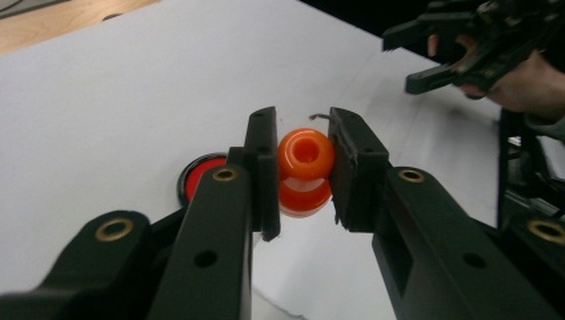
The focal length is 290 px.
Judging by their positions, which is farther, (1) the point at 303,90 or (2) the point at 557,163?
(2) the point at 557,163

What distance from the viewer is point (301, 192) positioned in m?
0.108

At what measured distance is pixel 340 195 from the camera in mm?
96

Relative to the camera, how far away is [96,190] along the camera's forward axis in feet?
0.720

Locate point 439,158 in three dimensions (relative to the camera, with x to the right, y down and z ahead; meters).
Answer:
(0.176, -0.003, 0.323)

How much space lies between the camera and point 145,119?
0.272 m

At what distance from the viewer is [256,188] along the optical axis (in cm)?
8.4

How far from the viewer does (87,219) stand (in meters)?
0.205

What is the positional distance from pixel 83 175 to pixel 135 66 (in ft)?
0.481

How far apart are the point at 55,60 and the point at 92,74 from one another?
0.137 feet

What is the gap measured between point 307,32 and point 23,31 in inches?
14.23

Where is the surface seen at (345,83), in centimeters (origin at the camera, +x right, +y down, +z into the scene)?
(8.2, -10.0, 37.7)

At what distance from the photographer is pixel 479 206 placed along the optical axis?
0.290 m

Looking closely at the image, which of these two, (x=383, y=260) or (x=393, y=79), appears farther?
(x=393, y=79)

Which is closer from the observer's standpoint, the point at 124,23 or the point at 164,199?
the point at 164,199

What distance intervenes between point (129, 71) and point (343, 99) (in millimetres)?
244

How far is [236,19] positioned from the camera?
42.4 cm
